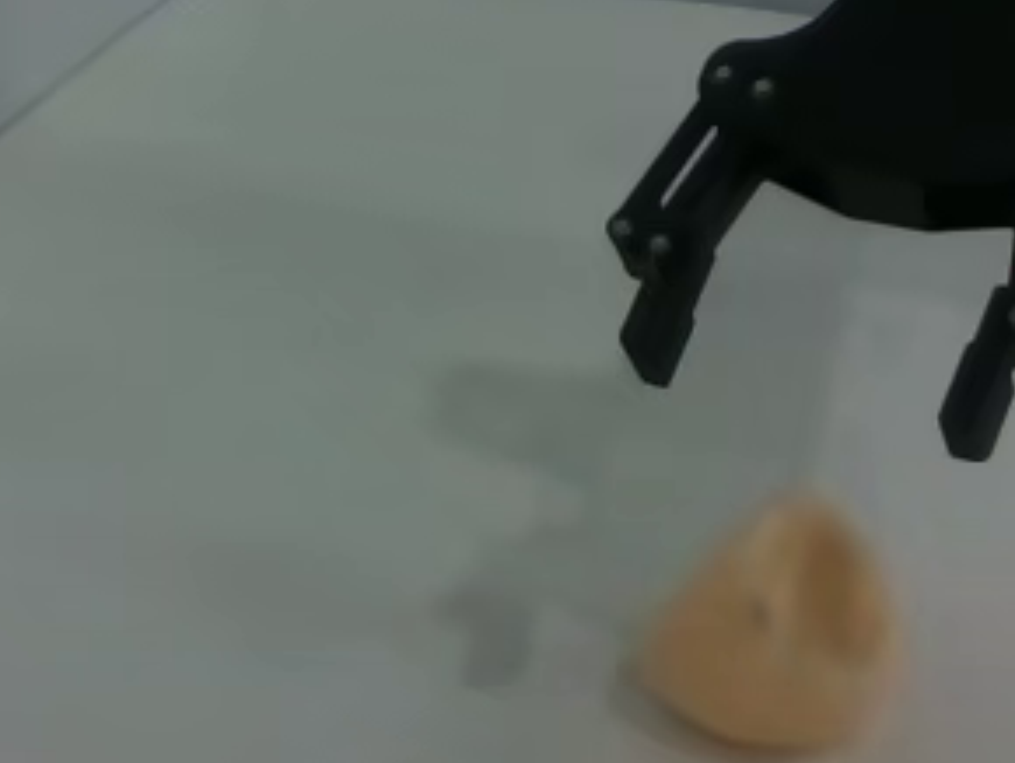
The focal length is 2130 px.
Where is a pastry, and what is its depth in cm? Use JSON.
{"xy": [768, 621], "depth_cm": 47.9}
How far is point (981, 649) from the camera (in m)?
0.54
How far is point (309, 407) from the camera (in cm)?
63.5
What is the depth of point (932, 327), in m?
0.68
